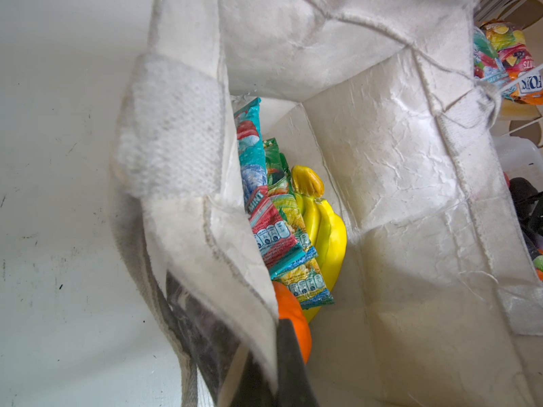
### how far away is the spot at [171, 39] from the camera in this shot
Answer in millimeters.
67

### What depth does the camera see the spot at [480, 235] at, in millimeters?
196

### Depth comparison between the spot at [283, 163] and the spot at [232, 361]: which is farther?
spot at [283, 163]

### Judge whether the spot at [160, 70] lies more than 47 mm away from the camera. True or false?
True.

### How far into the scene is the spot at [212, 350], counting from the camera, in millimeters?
72

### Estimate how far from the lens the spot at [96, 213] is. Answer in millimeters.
276

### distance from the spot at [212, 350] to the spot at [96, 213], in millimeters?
282

